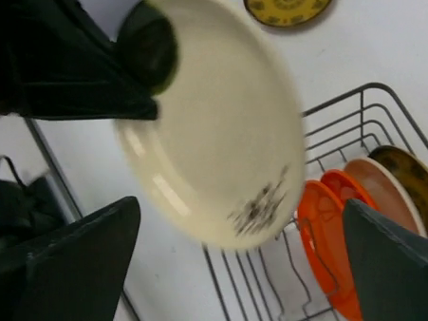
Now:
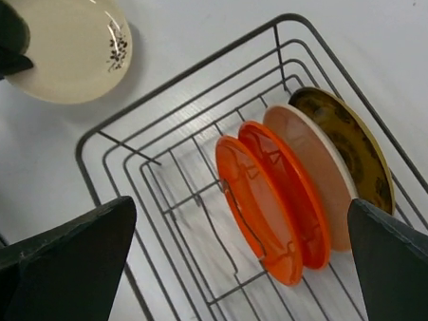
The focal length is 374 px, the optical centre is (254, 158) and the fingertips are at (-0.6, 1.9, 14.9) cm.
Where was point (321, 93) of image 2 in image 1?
[398, 151]
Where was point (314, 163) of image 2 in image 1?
[390, 210]
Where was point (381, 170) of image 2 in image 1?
out of view
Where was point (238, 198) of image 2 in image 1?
[315, 237]
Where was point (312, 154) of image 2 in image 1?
[389, 202]
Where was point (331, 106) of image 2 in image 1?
[407, 164]
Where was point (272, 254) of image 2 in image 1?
[341, 292]
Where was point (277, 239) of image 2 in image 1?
[344, 278]
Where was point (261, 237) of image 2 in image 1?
[334, 276]
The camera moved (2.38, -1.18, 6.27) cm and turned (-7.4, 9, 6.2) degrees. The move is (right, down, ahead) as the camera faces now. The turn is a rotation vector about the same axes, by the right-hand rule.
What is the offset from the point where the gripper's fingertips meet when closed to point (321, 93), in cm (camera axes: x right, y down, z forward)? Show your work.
Same point in image 1: (398, 151)
Lens distortion: small, but the point shifts too little to triangulate reliably
Depth by eye ≈ 32.2 cm
Right of the camera = (x − centre x) × depth ÷ focal length = (321 − 254) × 32.2 ÷ 374 = 5.8 cm
Down from the camera = (y − centre y) × depth ÷ focal length = (93 − 158) × 32.2 ÷ 374 = -5.6 cm
Offset = (right, down, depth) − fingertips = (5.8, -5.6, 32.2) − (-0.6, 1.9, 14.9) = (6.4, -7.5, 17.3) cm
Between the fingers? no
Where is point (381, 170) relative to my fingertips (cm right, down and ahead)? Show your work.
Same point in image 1: out of view, so can't triangulate
Depth by eye ≈ 29.2 cm
Right of the camera = (x − centre x) × depth ÷ focal length = (381 − 254) × 29.2 ÷ 374 = 9.9 cm
Down from the camera = (y − centre y) × depth ÷ focal length = (170 − 158) × 29.2 ÷ 374 = 0.9 cm
Offset = (right, down, depth) − fingertips = (9.9, 0.9, 29.2) − (-0.6, 1.9, 14.9) = (10.5, -1.0, 14.3) cm
Between the fingers? no
